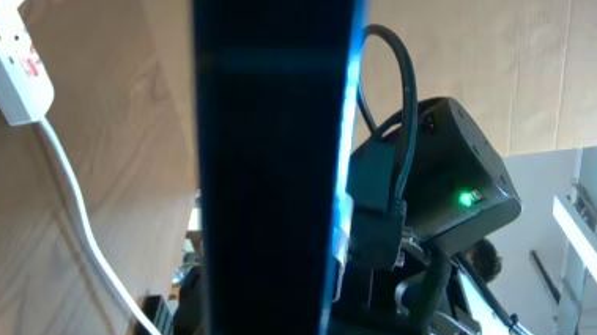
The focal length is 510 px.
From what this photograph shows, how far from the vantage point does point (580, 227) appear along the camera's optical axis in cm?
407.3

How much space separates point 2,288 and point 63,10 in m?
0.330

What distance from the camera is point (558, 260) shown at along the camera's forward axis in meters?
4.516

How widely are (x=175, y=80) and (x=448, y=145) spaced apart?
745 millimetres

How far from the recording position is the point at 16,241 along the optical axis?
43.4 cm

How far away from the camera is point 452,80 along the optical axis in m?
0.890

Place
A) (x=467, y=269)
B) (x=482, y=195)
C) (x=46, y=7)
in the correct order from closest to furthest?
(x=482, y=195) < (x=467, y=269) < (x=46, y=7)

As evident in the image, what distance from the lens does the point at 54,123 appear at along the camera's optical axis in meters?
0.522

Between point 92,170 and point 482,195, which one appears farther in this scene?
point 92,170

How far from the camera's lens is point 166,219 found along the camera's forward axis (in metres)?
0.812

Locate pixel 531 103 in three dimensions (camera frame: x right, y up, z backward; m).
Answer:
(0.399, 0.112, -0.907)

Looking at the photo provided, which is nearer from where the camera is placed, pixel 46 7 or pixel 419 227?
pixel 419 227

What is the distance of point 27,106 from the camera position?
43.6 cm

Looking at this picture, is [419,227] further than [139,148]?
No

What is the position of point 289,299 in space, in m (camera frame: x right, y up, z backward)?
(-0.001, -0.016, -0.062)

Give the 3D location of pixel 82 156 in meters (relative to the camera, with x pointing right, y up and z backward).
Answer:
(-0.248, 0.013, -0.571)

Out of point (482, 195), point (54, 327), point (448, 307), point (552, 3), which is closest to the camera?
point (482, 195)

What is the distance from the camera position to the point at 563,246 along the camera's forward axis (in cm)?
444.0

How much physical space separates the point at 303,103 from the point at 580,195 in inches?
183.14

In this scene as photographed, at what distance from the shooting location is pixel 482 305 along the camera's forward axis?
33.3cm

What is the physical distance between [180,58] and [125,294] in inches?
18.08

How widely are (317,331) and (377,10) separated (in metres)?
0.815

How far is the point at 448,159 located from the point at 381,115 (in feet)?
2.300
